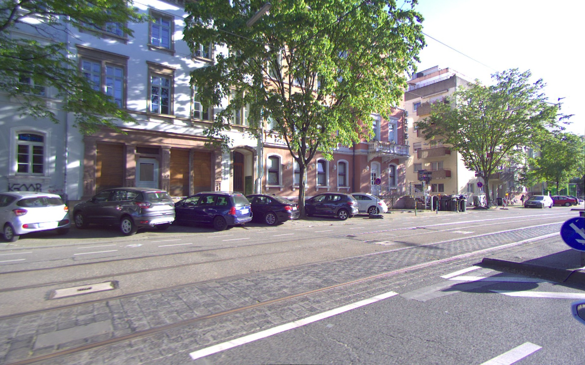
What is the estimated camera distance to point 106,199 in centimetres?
1151

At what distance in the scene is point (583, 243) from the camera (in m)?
5.35

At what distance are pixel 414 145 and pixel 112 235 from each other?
39.5m

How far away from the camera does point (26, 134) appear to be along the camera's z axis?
17.1 metres

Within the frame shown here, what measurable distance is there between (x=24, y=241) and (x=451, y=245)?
12700mm

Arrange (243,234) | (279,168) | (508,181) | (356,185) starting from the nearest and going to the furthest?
(243,234) → (279,168) → (356,185) → (508,181)

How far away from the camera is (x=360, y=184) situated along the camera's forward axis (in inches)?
1024

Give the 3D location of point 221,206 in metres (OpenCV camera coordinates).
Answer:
(-3.09, 0.91, 12.68)

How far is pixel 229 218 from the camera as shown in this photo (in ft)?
41.3

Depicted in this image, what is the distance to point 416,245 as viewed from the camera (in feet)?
25.9

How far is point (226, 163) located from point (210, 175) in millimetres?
1299

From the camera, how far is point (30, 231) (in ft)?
35.5

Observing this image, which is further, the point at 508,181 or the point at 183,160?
the point at 508,181

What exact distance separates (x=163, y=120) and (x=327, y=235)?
12628 mm

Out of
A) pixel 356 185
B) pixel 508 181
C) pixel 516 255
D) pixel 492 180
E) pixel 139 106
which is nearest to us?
pixel 516 255

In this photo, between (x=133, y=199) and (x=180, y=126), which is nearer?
(x=133, y=199)

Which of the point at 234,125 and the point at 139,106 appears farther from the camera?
the point at 234,125

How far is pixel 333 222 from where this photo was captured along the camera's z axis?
1527 cm

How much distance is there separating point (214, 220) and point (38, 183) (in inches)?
348

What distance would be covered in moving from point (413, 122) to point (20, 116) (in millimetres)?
38069

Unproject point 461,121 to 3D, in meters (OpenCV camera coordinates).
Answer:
(17.86, -6.52, 32.14)

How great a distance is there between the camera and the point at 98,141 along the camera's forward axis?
15.8m

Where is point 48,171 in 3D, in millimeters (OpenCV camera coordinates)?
(-11781, -613, 14334)
